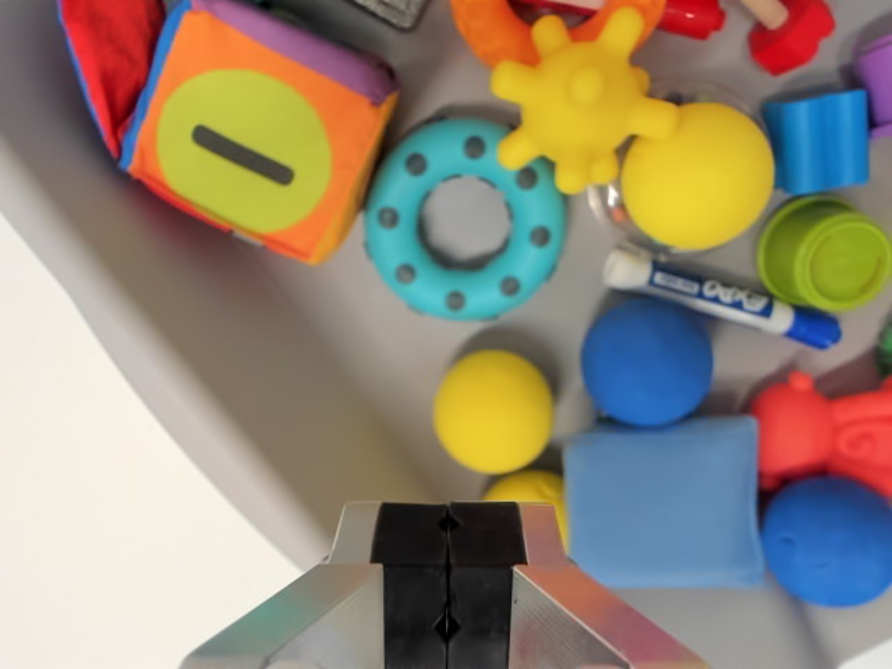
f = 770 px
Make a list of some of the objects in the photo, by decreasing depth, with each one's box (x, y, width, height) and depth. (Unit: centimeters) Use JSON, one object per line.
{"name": "yellow ball", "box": [484, 470, 85, 78], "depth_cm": 37.2}
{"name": "red rubber toy", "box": [751, 372, 141, 126], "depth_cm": 36.5}
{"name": "blue dry erase marker", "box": [605, 249, 237, 101], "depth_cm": 35.6}
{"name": "blue square block", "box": [564, 417, 201, 171], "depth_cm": 35.1}
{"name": "blue ball", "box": [762, 477, 130, 129], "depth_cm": 33.9}
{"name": "green plastic cup", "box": [758, 195, 134, 117], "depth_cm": 33.5}
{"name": "yellow ball", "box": [433, 350, 120, 124], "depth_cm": 33.4}
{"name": "teal ring toy", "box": [365, 118, 201, 203], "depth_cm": 32.7}
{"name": "blue ball", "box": [581, 300, 133, 126], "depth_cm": 32.7}
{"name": "blue square block", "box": [764, 89, 106, 106], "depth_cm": 32.5}
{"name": "yellow ball", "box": [622, 103, 153, 148], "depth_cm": 29.9}
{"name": "yellow spiky toy", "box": [491, 7, 188, 187], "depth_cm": 27.2}

